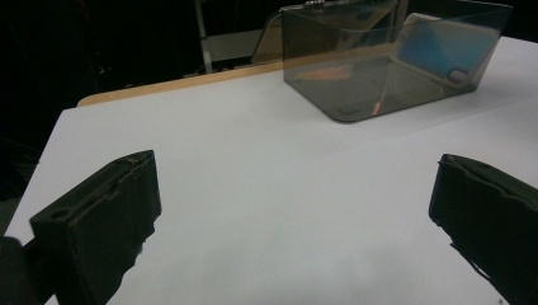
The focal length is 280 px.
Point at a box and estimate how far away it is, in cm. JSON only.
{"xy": [382, 56], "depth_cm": 26.8}
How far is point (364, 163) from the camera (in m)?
0.249
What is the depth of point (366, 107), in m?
0.298
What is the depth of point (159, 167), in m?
0.255
